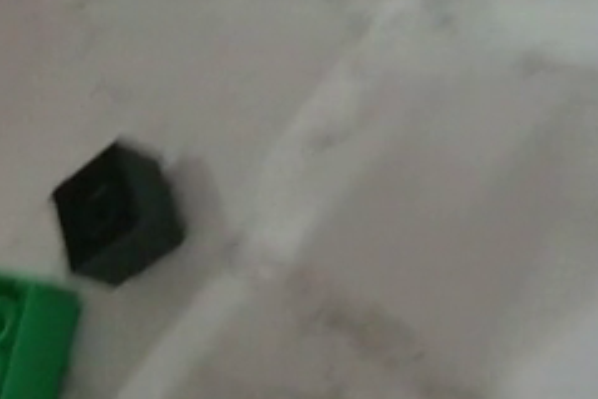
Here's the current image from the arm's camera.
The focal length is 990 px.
<question>To end up at the green lego at (16, 337), should the two-stud black lego at (121, 224) be nudged left or right?</question>
<answer>left</answer>
<question>Can you tell me if the two-stud black lego at (121, 224) is narrow enough for a gripper that opens to 83 mm?</question>
<answer>yes</answer>
<question>Given the green lego at (16, 337), is the two-stud black lego at (121, 224) down or up from it in the picture?</question>
<answer>up</answer>
